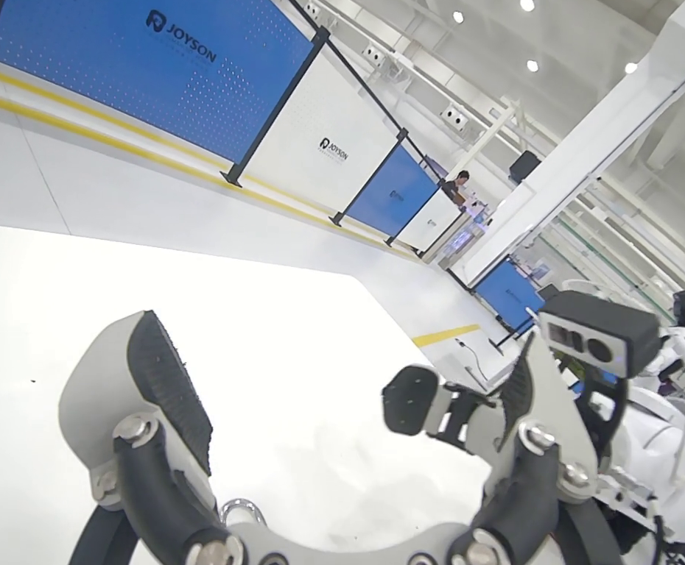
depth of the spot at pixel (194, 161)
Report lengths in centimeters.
Roughly 238.6 centimeters.
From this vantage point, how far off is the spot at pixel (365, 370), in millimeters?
555 millimeters, roughly.
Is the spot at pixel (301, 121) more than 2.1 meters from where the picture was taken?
yes
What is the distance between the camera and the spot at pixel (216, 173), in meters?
Approximately 2.482 meters.
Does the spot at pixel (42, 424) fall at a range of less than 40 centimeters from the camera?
yes
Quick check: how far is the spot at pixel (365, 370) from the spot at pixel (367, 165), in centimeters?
Close to 321.6 centimeters.
